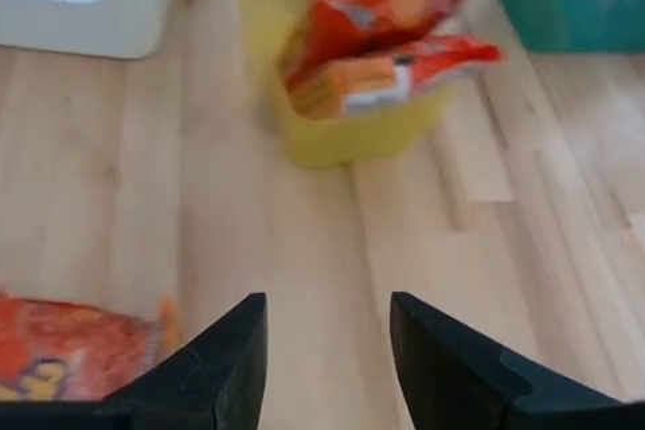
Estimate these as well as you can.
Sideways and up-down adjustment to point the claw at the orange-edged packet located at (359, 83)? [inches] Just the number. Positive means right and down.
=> +1.1, -1.9
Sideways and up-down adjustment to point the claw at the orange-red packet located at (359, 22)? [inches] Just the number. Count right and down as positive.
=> +1.2, -3.3
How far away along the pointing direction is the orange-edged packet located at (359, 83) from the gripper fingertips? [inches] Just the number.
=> 6.7
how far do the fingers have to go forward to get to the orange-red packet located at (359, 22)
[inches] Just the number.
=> 7.8
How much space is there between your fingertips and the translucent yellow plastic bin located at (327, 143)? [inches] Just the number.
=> 9.5
